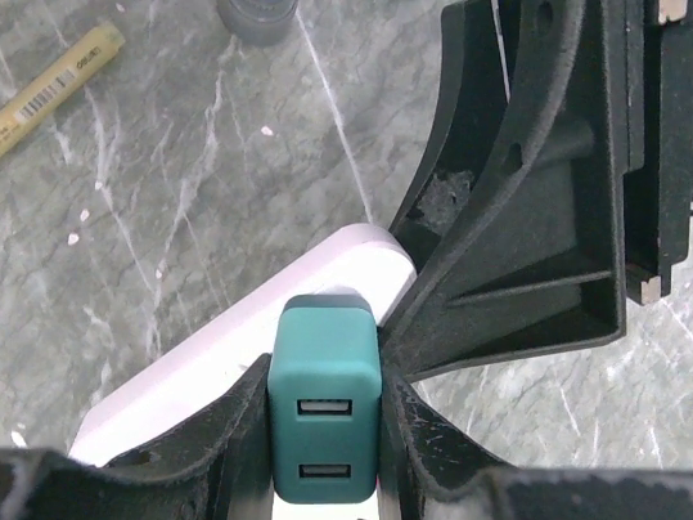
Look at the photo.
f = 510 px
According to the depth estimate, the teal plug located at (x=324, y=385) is 111 mm from the camera.
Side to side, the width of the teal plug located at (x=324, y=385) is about 25 mm.
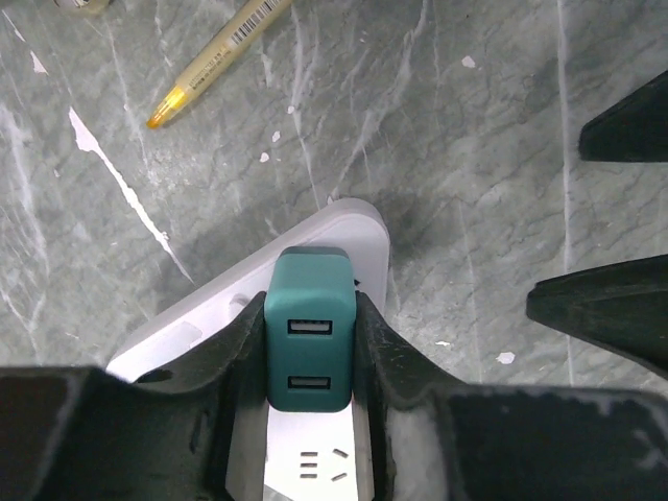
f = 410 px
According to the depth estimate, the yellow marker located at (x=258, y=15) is 158 mm from the camera.
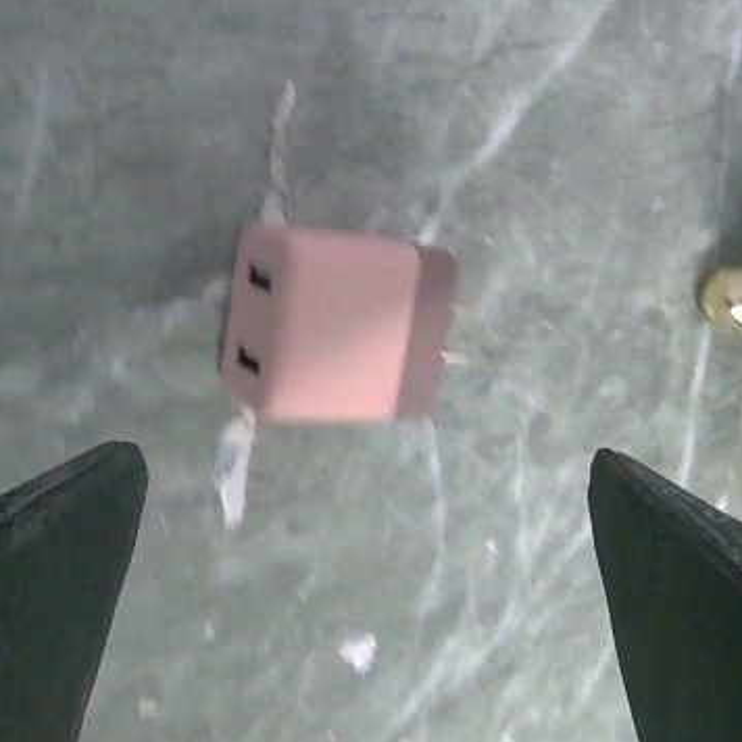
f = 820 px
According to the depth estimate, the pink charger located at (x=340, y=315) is 172 mm from the camera.
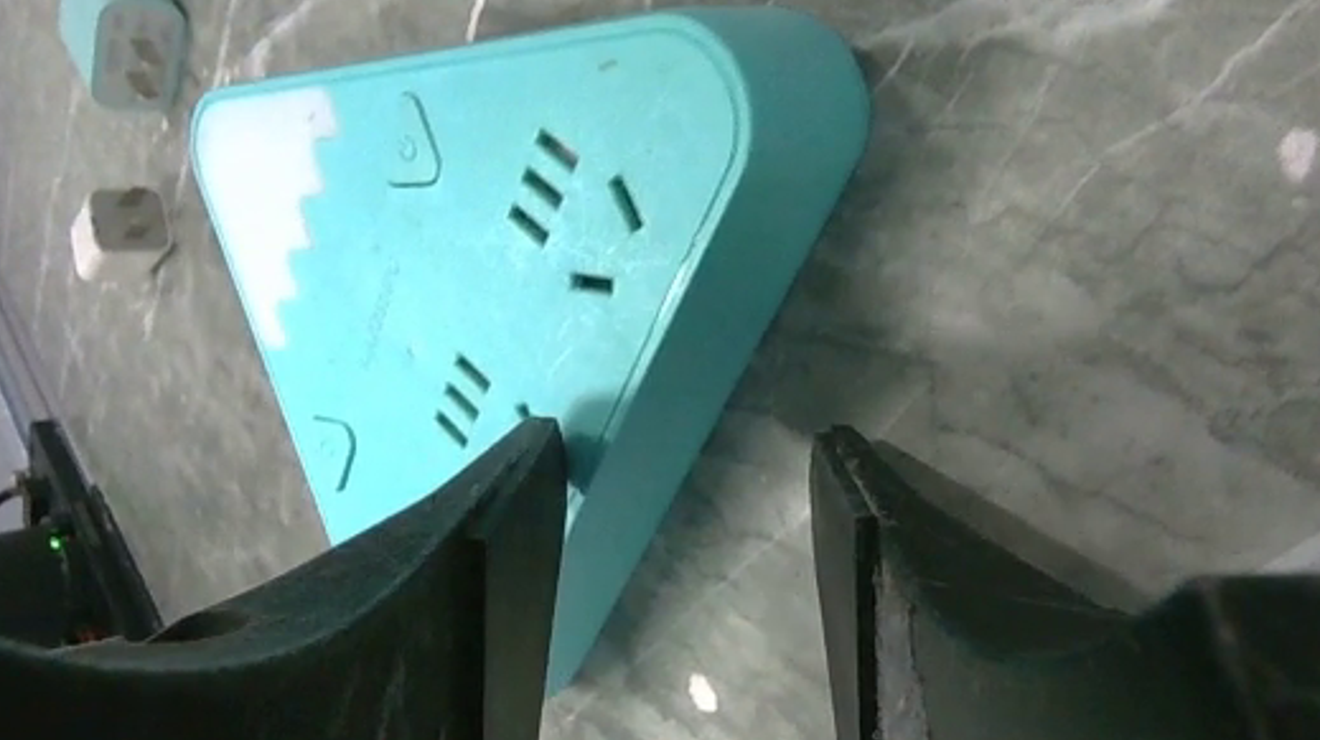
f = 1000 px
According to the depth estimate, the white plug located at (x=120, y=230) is 358 mm from the camera.
